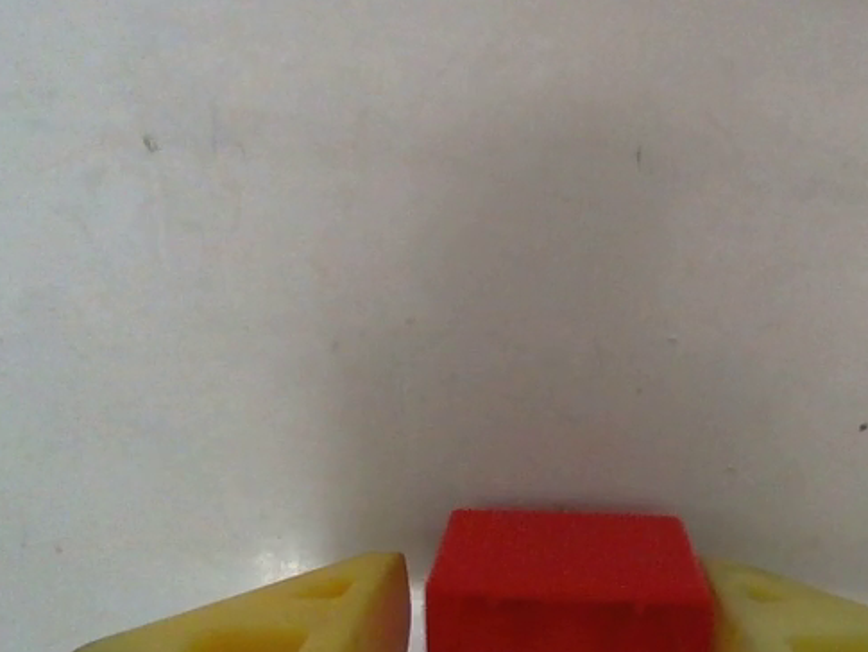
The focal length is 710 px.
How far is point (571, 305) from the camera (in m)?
0.094
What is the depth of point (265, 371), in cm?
9.7
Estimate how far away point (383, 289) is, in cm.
9.4
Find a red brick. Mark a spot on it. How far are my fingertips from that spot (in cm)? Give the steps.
Where the fingertips would meet: pixel (549, 590), depth ≈ 9.4 cm
Red brick: pixel (570, 634), depth ≈ 7.6 cm
Forward = object depth − fingertip depth = 7.6 − 9.4 = -1.8 cm
Right of the fingertips ≈ 0.2 cm
Down from the fingertips ≈ -0.1 cm
Total distance = √(forward² + right² + down²) = √((-1.8)² + 0.2² + (-0.1)²) = 1.8 cm
